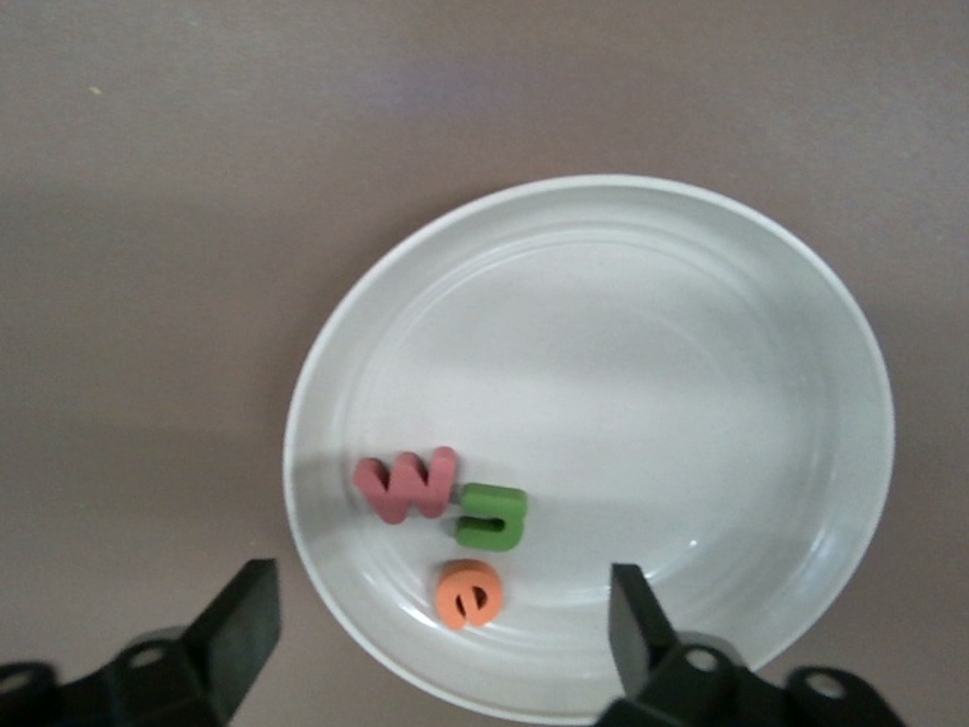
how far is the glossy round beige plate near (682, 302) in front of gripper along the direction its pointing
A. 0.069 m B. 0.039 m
B
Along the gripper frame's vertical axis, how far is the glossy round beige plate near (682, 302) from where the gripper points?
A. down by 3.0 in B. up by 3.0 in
B
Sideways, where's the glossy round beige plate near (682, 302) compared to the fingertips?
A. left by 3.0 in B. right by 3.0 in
B
